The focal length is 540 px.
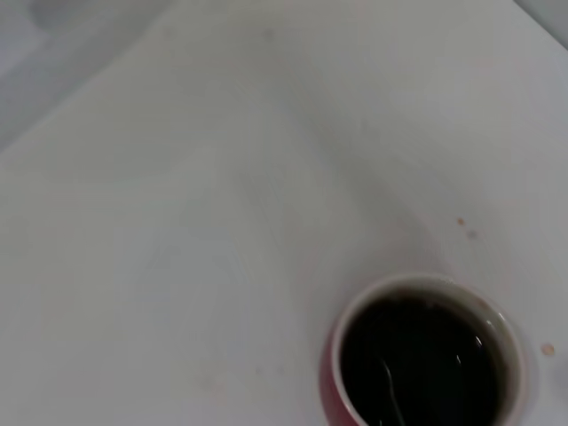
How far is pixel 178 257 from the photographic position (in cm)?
34.1

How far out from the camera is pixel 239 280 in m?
0.33

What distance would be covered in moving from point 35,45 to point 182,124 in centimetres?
14.5

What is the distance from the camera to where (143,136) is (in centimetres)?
38.2

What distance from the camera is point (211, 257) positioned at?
1.115ft

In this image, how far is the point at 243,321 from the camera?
0.32m

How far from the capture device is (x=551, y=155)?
354mm

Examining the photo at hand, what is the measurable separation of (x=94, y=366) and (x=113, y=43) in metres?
0.24

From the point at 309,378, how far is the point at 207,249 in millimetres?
102

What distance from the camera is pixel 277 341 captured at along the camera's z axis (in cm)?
31.5

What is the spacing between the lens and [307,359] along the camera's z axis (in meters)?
0.31

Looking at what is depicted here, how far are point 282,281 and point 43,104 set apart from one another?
8.87 inches

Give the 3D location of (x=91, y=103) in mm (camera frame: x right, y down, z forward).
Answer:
(-145, -81, 396)

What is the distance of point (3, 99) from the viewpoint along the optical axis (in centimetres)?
40.3

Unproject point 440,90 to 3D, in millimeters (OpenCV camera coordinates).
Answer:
(106, -87, 380)

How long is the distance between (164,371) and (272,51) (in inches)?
9.47

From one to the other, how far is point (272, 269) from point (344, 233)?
0.05 meters

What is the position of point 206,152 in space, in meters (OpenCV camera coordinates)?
(-0.058, -0.043, 0.373)
